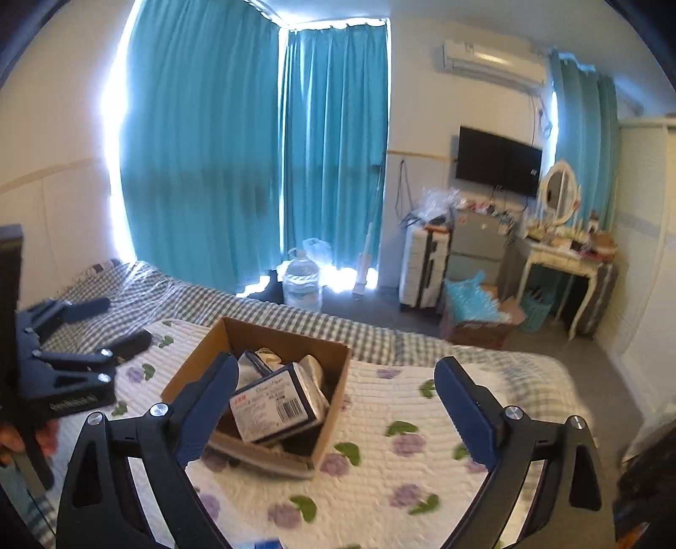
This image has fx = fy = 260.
(1) How broad is the white suitcase? Tell me briefly.
Solution: The estimated width of the white suitcase is 302 millimetres.
(2) So which is further, the white suitcase or the cardboard box seen at column 233, row 336? Use a full sentence.
Solution: Out of the white suitcase and the cardboard box seen at column 233, row 336, the one further from the camera is the white suitcase.
(3) How far apart, point to point, are the cardboard box seen at column 233, row 336 and the white suitcase seen at column 426, row 248? Use a full sentence.
Solution: The vector from the cardboard box seen at column 233, row 336 to the white suitcase seen at column 426, row 248 has a length of 1500 millimetres.
